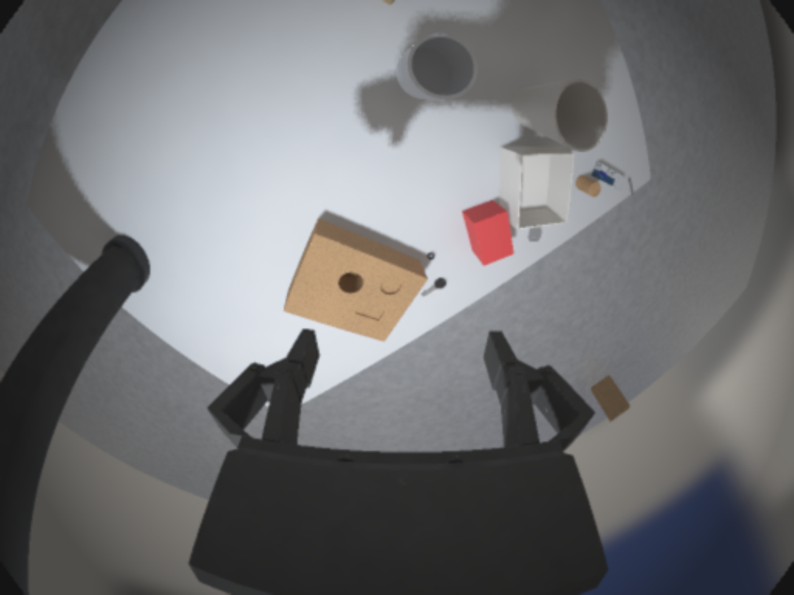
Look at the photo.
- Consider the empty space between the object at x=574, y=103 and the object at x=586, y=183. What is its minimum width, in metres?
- 0.102 metres
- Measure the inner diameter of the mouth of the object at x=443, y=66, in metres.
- 0.058 metres
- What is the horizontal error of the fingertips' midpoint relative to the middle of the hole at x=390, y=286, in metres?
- 0.098 metres
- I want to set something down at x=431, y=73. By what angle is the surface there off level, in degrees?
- 0 deg
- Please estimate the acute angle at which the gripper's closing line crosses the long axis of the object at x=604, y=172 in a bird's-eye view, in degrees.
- 12 deg
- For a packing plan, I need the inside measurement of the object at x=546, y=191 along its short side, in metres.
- 0.076 metres
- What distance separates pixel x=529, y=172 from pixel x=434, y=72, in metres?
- 0.179 metres
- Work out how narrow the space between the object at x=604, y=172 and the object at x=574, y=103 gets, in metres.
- 0.117 metres
